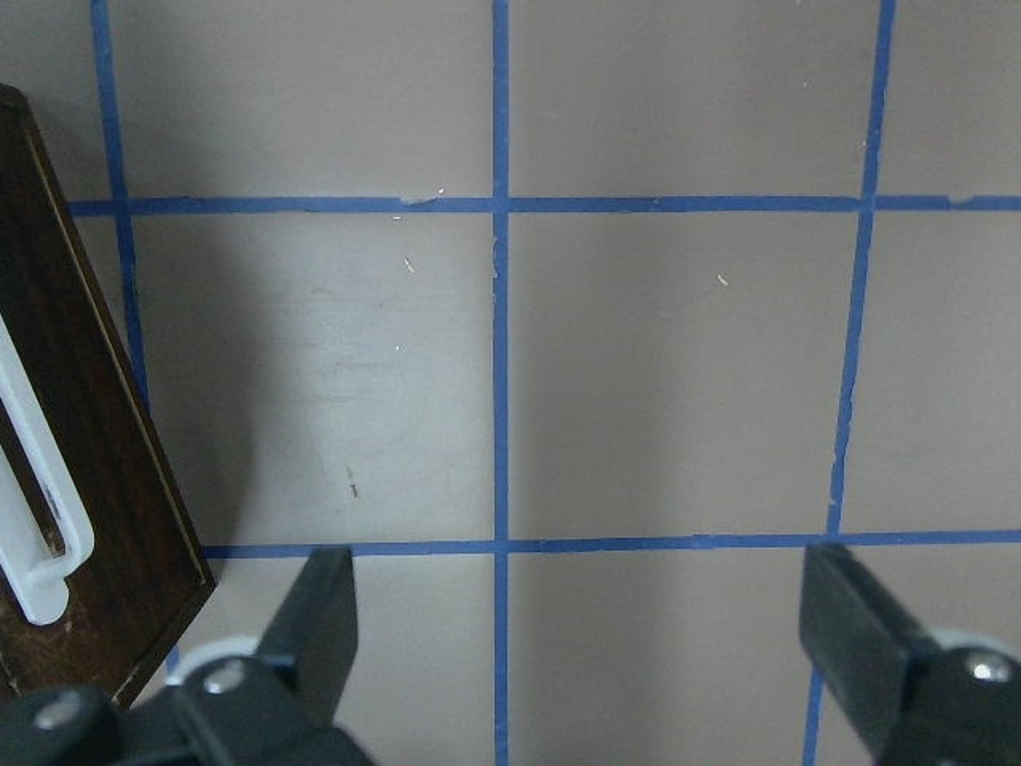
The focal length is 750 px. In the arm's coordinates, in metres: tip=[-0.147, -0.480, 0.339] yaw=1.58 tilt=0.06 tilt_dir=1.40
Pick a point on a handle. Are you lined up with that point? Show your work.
Handle: pixel (37, 573)
Spot straight below the gripper: (524, 328)
Offset right in the image ≈ -0.231 m
Offset up in the image ≈ -0.085 m
Image right, in the arm's axes = (cos(yaw), sin(yaw)) = (cos(1.58), sin(1.58)) = (-0.009, 1.000)
Image up, in the arm's axes = (-sin(yaw), cos(yaw)) = (-1.000, -0.009)
Move = offset right · image right + offset up · image up = -0.231 · (-0.009, 1.000) + (-0.085) · (-1.000, -0.009) = (0.087, -0.230) m
Goal = tip + move = (-0.147, -0.480) + (0.087, -0.230) = (-0.060, -0.710) m
Length of the move = √(0.087² + (-0.230)²) = 0.246 m
Lined up (within 0.02 m)? 0.246 ≥ 0.02, so no
